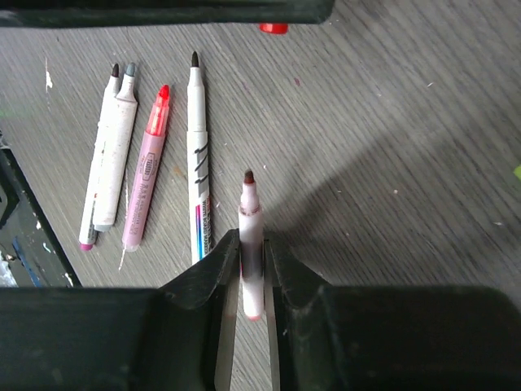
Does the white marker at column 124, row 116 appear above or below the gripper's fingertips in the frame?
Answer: above
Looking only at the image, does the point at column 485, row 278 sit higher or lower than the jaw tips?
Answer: lower
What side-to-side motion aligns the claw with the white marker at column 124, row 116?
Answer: left by 7.2 centimetres
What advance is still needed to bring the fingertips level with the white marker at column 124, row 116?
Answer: 6.8 centimetres
